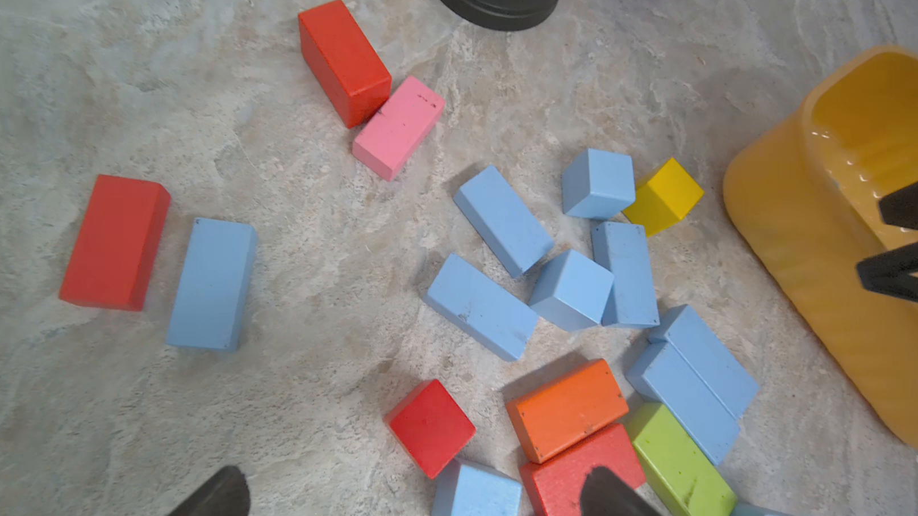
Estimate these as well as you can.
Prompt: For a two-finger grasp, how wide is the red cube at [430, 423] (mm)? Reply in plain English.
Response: A grasp on the red cube at [430, 423] requires a jaw opening of about 28mm.

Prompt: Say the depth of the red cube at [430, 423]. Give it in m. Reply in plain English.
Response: Seen from the camera, the red cube at [430, 423] lies at a depth of 0.166m.

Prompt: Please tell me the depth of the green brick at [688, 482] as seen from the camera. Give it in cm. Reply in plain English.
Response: The green brick at [688, 482] sits 19.5cm from the camera.

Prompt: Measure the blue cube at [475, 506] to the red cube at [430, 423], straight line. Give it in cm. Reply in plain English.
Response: Measured point to point, the blue cube at [475, 506] and the red cube at [430, 423] are 3.7cm apart.

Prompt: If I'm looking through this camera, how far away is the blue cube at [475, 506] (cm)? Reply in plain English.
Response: From the viewpoint of this photo, the blue cube at [475, 506] is 16.2cm away.

